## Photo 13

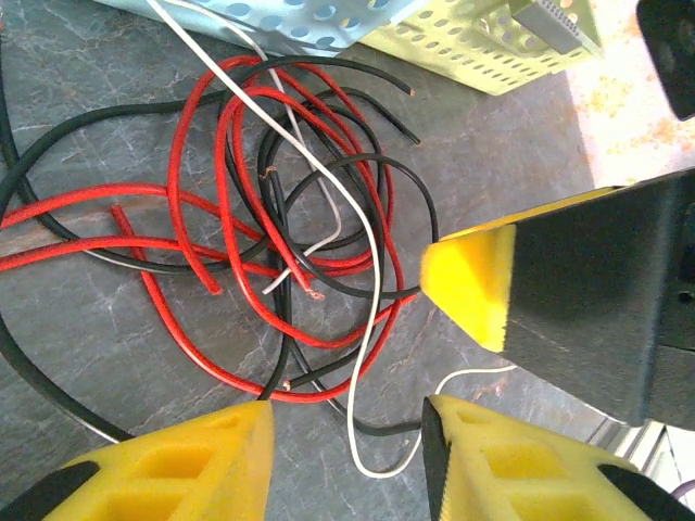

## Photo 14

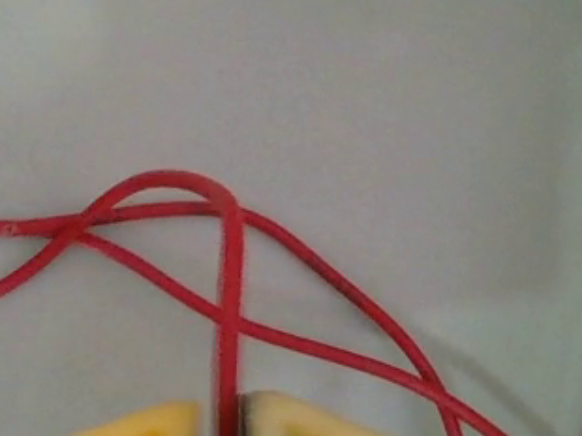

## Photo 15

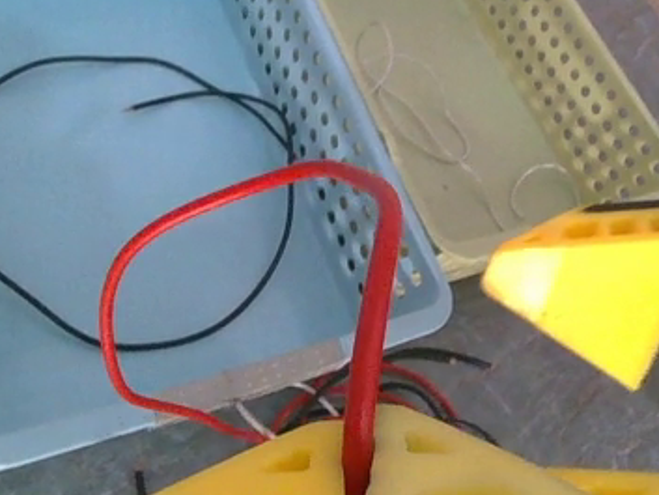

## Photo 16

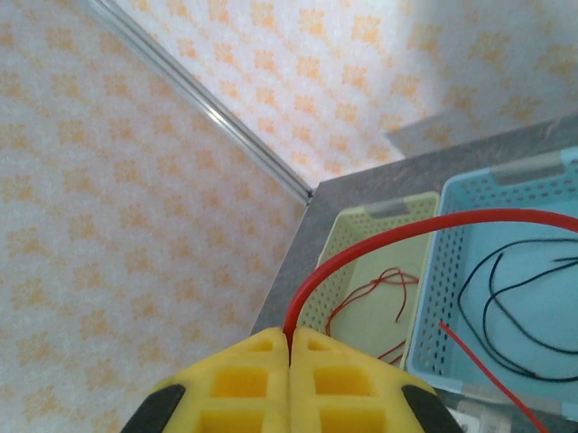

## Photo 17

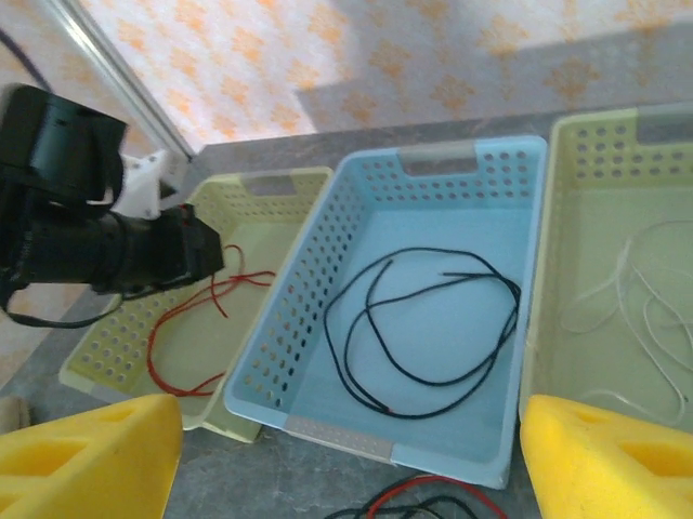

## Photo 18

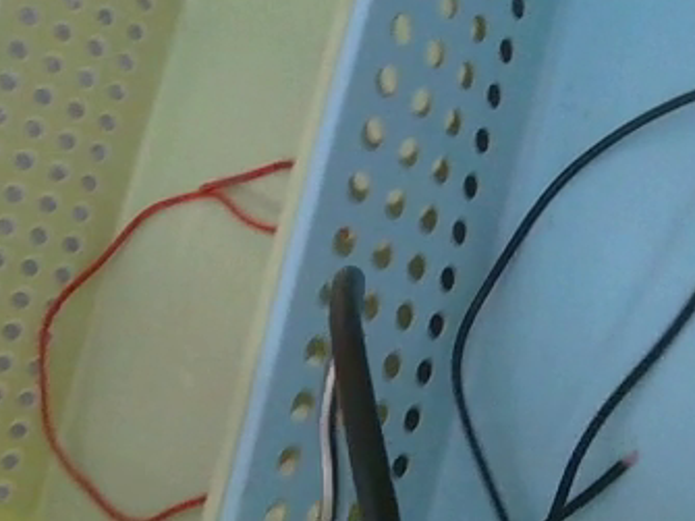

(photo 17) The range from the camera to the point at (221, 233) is 58.4 centimetres.
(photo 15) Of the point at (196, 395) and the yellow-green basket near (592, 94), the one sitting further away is the yellow-green basket near (592, 94).
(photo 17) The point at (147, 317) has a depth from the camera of 49.4 centimetres.
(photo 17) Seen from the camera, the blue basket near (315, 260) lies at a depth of 42.6 centimetres.
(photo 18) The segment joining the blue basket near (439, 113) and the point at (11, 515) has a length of 28.5 centimetres.
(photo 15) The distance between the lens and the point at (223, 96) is 44.3 centimetres.
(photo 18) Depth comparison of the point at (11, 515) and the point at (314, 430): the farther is the point at (11, 515).
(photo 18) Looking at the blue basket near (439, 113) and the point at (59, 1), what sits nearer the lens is the blue basket near (439, 113).
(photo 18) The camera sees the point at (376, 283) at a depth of 22.7 centimetres.
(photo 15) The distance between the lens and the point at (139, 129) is 41.2 centimetres.
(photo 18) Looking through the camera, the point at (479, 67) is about 24.7 centimetres away.
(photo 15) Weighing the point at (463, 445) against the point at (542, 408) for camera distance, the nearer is the point at (463, 445).
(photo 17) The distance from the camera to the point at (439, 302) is 40.1 centimetres.
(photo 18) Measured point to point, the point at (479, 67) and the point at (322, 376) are 10.5 centimetres apart.
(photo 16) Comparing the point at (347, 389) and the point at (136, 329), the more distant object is the point at (136, 329).
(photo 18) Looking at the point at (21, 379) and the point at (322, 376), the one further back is the point at (21, 379).
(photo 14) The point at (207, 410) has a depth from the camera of 16.2 centimetres.
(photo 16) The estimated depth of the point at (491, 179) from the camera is 48.6 centimetres.
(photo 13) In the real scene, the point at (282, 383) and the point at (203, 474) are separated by 10.1 centimetres, point to point.
